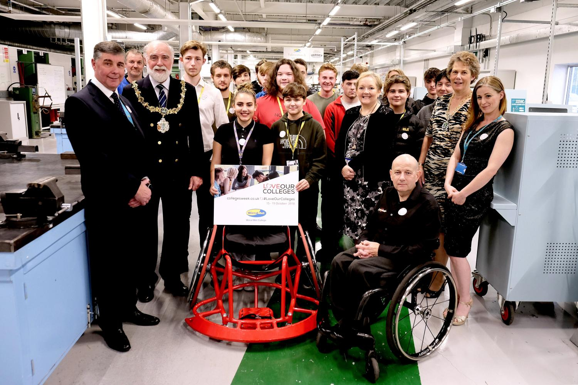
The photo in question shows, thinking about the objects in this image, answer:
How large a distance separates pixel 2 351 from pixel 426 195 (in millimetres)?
2109

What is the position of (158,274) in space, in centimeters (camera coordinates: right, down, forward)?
(-108, 68, 345)

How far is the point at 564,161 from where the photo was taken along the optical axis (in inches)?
102

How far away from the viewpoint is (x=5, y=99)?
1096 centimetres

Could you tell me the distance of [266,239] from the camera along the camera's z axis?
267cm

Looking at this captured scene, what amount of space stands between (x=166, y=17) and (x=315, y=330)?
37.9ft

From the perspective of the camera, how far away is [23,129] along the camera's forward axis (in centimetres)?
1114

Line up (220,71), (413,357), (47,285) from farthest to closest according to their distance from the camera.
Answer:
(220,71) → (413,357) → (47,285)

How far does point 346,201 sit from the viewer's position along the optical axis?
3229 millimetres

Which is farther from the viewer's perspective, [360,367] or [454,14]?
[454,14]

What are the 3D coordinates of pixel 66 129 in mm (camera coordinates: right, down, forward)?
(-1127, -320, 2109)

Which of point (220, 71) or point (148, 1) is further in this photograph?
point (148, 1)

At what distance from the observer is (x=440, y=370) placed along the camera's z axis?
230 cm

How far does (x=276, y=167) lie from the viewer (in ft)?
9.00

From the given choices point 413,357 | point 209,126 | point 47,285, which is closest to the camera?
point 47,285

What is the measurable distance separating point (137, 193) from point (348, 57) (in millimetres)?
27385

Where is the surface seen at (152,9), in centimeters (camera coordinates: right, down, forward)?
(-358, -480, 1086)

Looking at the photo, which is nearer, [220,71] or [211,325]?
[211,325]

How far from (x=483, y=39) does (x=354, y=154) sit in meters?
11.0

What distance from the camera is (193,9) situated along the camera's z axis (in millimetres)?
11625

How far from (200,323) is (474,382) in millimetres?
1549

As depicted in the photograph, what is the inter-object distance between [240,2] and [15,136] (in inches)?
314

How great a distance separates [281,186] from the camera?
2.75 meters
